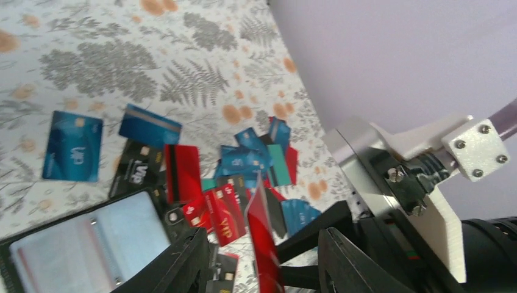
Is the gripper to the left of the large blue VIP card @ (71, 164) in the image? Answer: Nope.
Is the gripper to the left of the red VIP card @ (227, 218) in the image? Answer: Nope.
By how much should the gripper move forward to bring its tips level with the large blue VIP card @ (71, 164)? Answer: 192mm.
The red VIP card @ (227, 218): how far in front of the fingers, along the direction the hand points? Answer: 252mm.
